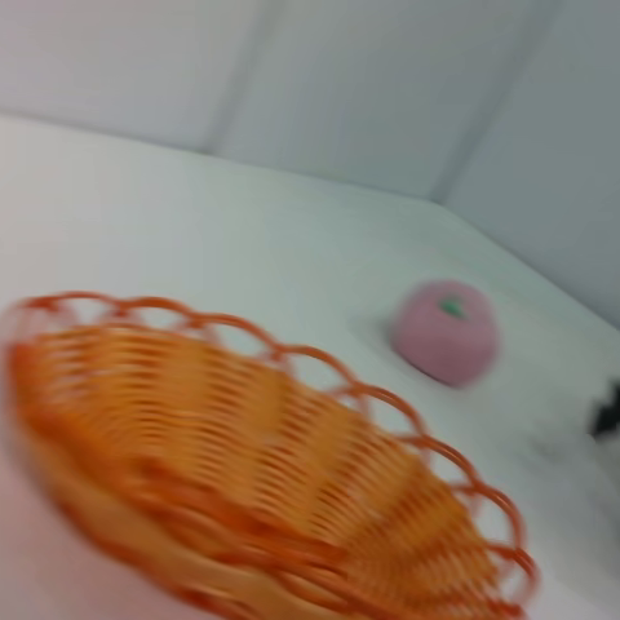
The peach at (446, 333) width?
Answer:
6.4 cm.
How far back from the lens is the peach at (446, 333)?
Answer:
43.4 cm.
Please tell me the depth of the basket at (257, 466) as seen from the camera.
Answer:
27.6 cm.
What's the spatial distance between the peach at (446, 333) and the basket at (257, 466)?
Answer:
18.5 cm.
